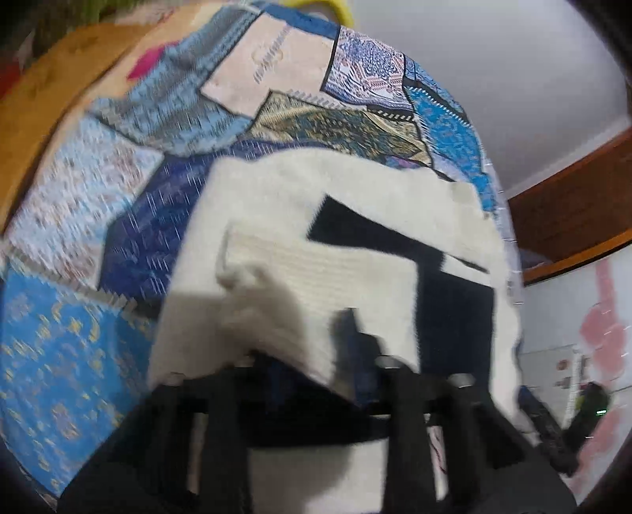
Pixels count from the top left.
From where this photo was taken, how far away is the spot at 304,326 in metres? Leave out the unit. 0.104
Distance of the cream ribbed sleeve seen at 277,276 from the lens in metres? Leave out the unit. 0.115
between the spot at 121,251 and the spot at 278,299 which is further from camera spot at 121,251
